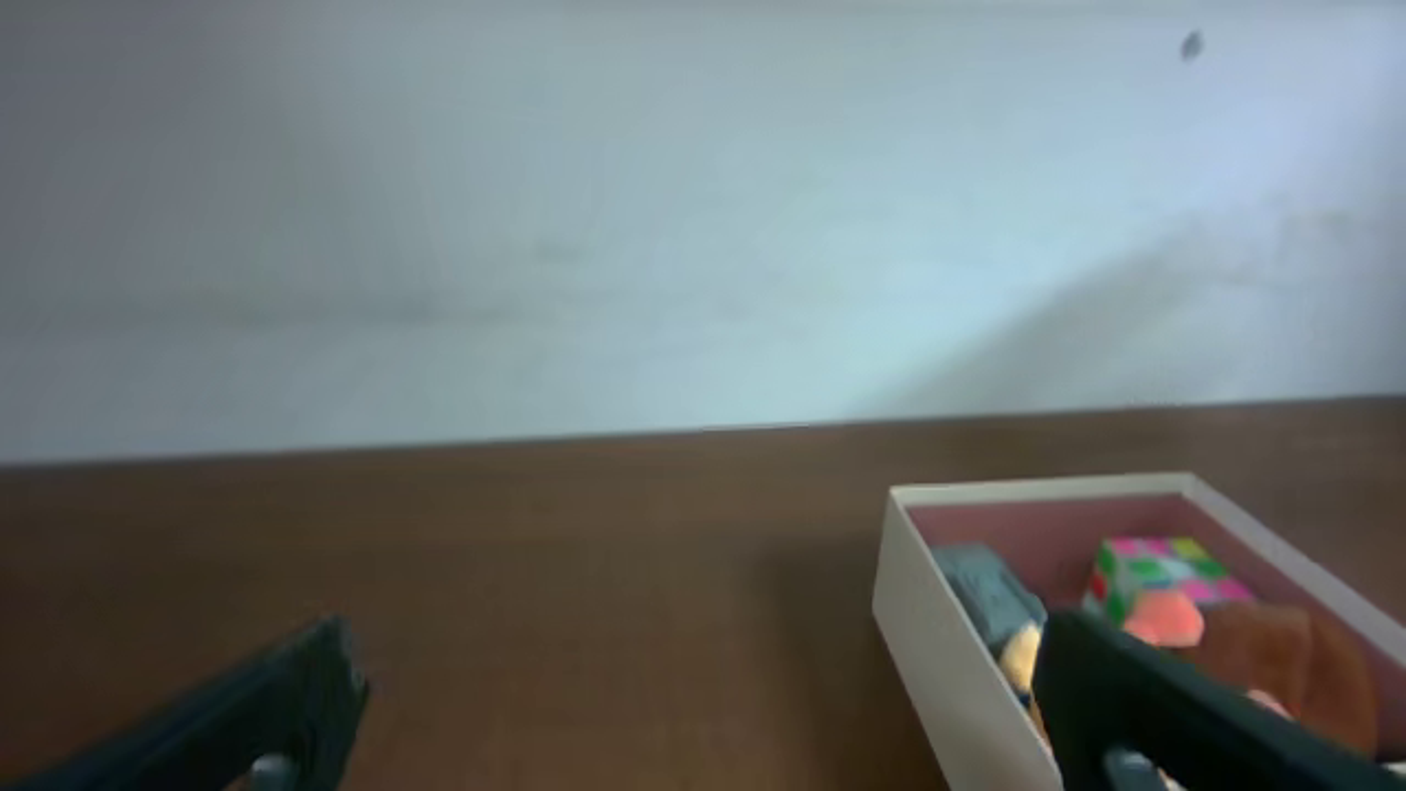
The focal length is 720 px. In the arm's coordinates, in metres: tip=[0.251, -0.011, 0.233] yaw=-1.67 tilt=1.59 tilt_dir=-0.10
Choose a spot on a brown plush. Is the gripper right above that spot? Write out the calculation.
Brown plush: at (1270, 649)
Where the gripper would land: below the picture
Offset right in the picture ≈ 0.252 m
Offset up in the picture ≈ 0.162 m
Picture right, in the arm's axes = (cos(yaw), sin(yaw)) = (cos(-1.67), sin(-1.67)) = (-0.099, -0.995)
Picture up, in the arm's axes = (-sin(yaw), cos(yaw)) = (0.995, -0.099)
Move = offset right × picture right + offset up × picture up = 0.252 × (-0.099, -0.995) + 0.162 × (0.995, -0.099) = (0.136, -0.267) m
New position = tip + move = (0.251, -0.011) + (0.136, -0.267) = (0.387, -0.278) m
Length of the move = √(0.136² + (-0.267)²) = 0.300 m
Lined up (within 0.02 m)? 0.300 ≥ 0.02, so no
